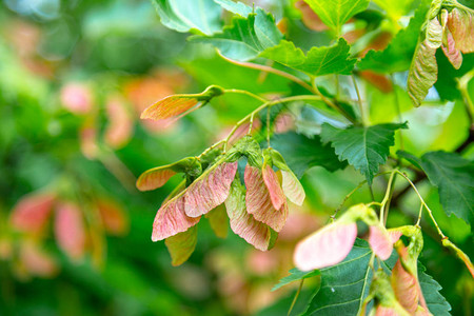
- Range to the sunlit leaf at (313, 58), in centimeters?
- 22.7 centimetres
